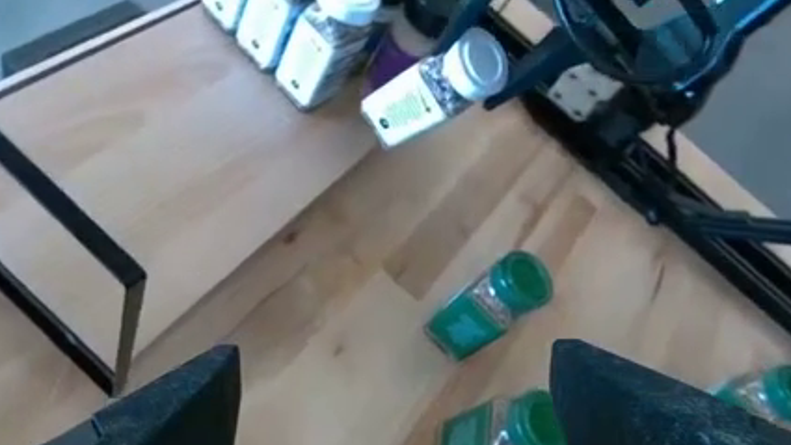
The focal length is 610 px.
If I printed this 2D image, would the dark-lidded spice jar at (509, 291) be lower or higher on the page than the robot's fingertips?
Higher.
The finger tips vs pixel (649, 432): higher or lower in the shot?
Higher.
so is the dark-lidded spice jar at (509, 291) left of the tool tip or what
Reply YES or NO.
NO.
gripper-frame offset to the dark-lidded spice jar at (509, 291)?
11.1 cm right; 10.6 cm down; 29.0 cm forward.
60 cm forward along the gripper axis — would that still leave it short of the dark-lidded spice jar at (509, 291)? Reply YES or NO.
NO.
